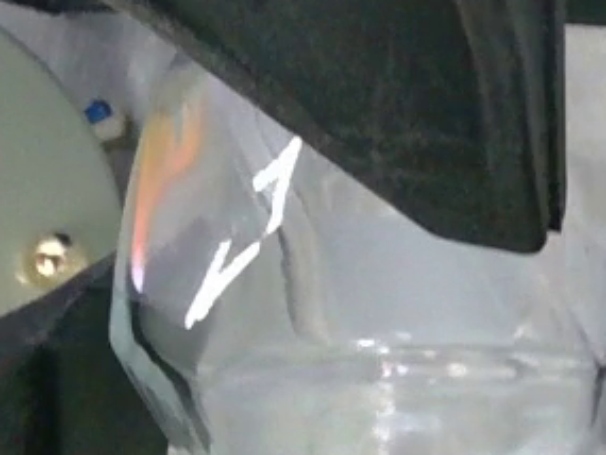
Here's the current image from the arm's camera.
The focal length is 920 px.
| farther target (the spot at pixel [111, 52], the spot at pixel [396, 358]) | the spot at pixel [111, 52] |
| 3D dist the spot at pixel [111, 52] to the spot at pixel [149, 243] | 36.7 cm |
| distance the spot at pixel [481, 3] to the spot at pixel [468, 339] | 4.5 cm |
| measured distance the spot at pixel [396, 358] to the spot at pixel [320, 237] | 1.6 cm |
